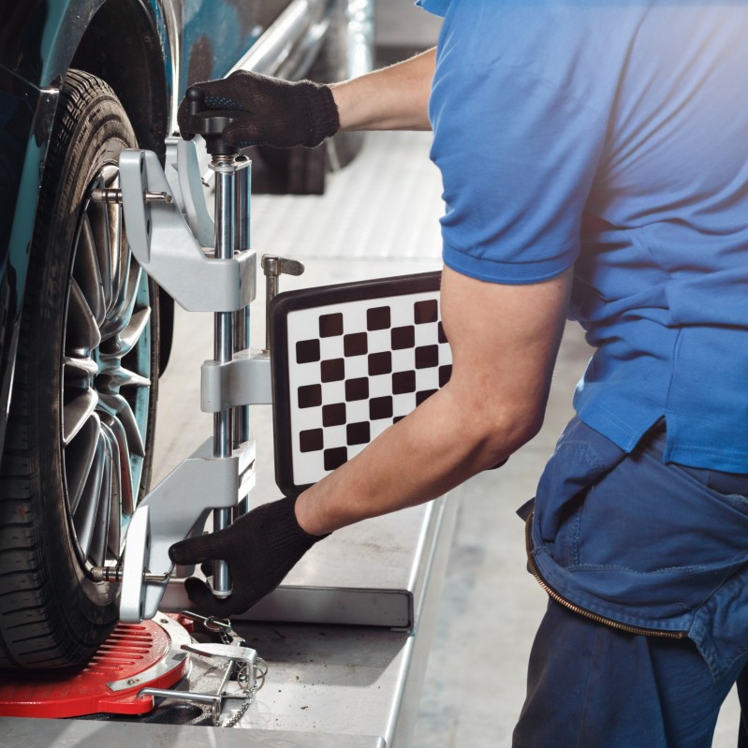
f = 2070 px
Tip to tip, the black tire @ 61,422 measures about 0.64 metres.
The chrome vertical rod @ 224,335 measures 0.02 metres across.
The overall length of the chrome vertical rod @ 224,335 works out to 0.48 metres.
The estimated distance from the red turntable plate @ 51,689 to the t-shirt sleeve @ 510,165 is 0.88 metres.
